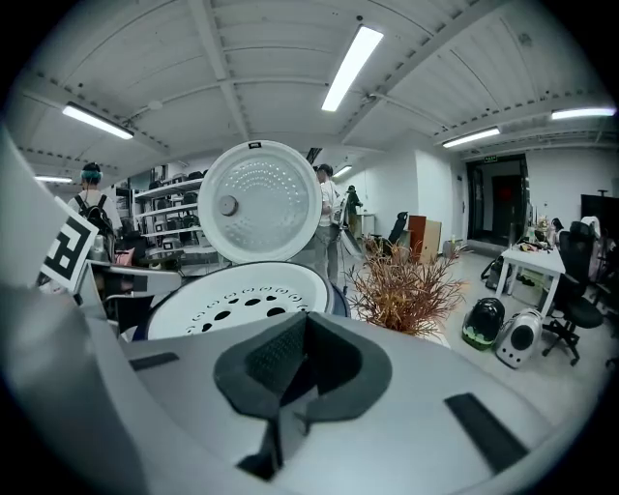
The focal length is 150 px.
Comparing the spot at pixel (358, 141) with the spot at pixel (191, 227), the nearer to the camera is the spot at pixel (191, 227).
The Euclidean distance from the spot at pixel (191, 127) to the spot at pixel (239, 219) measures 3.09 meters.
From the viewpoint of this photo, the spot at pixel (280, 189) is 0.29 meters away.
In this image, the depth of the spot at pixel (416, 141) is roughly 2.19 meters.
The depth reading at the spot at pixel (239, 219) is 0.29 meters.
